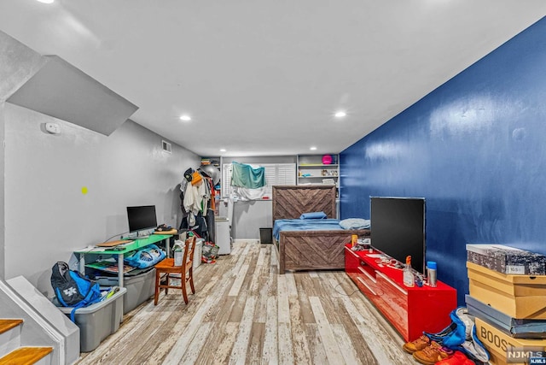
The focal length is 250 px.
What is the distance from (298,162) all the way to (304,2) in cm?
571

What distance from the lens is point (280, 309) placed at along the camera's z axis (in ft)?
9.51

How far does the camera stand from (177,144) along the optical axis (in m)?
5.33

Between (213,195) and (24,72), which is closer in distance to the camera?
(24,72)

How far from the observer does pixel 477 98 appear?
2084 mm

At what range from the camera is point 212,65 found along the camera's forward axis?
2111 mm

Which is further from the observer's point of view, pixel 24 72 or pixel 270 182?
pixel 270 182

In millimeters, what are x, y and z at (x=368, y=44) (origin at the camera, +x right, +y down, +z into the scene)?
(720, -1030, 1841)

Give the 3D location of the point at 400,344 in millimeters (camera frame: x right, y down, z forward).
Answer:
(1143, 1453, 2199)

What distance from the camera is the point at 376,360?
201cm

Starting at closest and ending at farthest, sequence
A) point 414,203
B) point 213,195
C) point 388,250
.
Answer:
point 414,203 < point 388,250 < point 213,195

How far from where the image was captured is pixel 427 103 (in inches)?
108

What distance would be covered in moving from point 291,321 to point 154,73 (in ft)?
9.21

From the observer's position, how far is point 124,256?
3113 mm

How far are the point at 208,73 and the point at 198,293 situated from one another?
9.17 feet

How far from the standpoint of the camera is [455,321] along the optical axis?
1.93 metres

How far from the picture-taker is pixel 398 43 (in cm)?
182

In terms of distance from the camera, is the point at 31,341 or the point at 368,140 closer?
the point at 31,341

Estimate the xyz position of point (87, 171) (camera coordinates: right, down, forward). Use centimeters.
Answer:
(-216, -13, 286)

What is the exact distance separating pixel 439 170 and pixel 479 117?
2.10 ft

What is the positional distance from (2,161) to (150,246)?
199cm

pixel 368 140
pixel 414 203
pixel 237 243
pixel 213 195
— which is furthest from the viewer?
pixel 237 243

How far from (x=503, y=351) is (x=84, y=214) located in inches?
152
